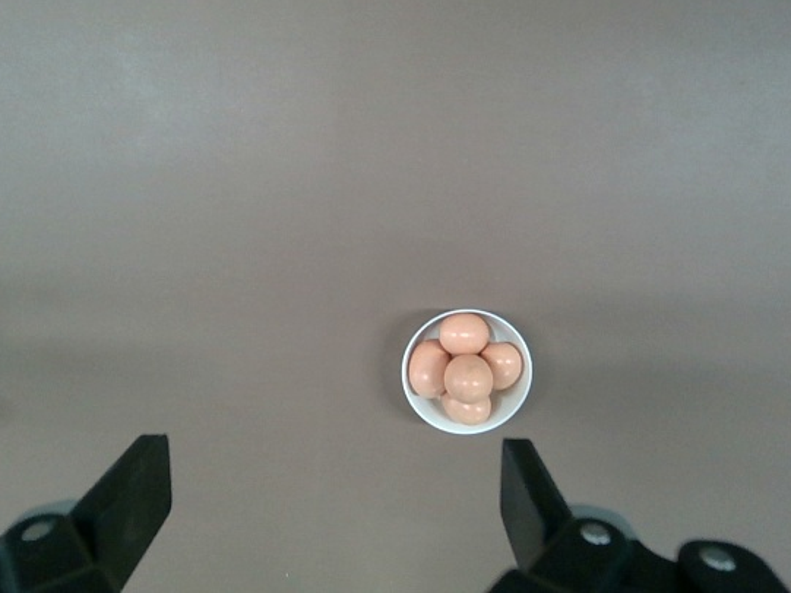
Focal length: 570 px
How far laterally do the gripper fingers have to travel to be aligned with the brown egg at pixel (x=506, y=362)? 5.1 inches right
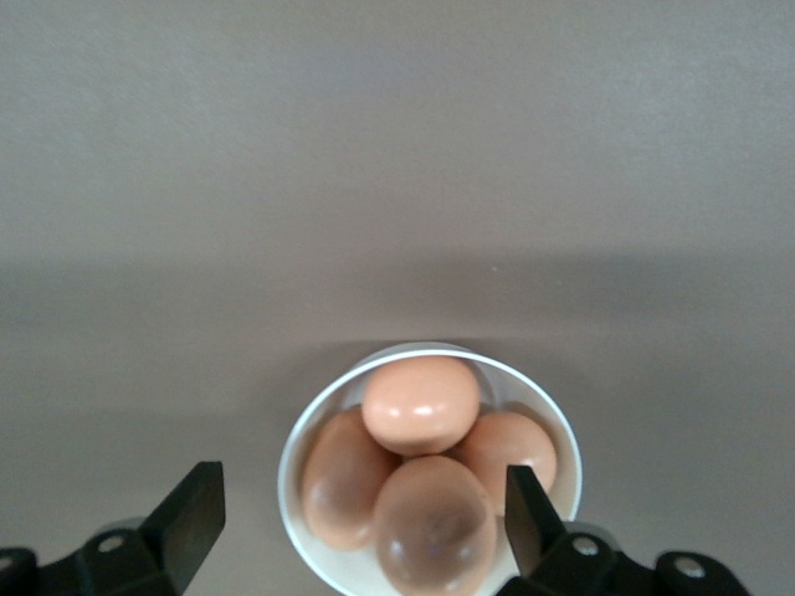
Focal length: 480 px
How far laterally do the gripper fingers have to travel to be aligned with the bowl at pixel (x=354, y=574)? 0.3 inches left
